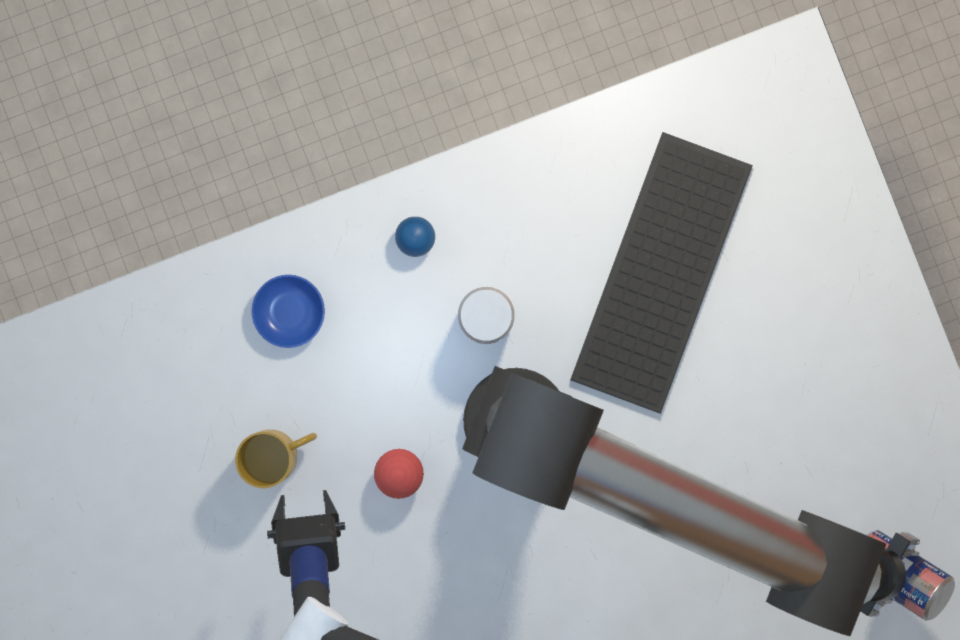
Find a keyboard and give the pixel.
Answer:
[661, 272]

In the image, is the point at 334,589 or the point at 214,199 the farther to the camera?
the point at 214,199

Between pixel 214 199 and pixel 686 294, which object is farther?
pixel 214 199

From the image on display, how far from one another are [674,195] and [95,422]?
2.755 feet

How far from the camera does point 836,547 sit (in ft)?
7.273

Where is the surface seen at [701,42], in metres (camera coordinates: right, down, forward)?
(0.409, -0.512, 3.549)

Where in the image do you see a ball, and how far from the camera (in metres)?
(415, 236), 2.549 metres

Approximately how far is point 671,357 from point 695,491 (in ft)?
1.543

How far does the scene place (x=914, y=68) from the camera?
3.548m

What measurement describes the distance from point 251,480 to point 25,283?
3.836 feet

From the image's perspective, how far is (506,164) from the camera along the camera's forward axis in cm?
260.6

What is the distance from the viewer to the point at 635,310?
258.5cm

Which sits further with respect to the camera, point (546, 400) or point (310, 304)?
point (310, 304)

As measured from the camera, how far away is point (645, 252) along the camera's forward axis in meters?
2.586

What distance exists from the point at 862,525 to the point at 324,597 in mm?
781

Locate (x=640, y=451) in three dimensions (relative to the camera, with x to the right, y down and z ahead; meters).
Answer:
(0.177, 0.145, 2.116)

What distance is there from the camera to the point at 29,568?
102.21 inches

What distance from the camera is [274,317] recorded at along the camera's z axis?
8.524 feet

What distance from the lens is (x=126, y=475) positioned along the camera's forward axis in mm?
2598
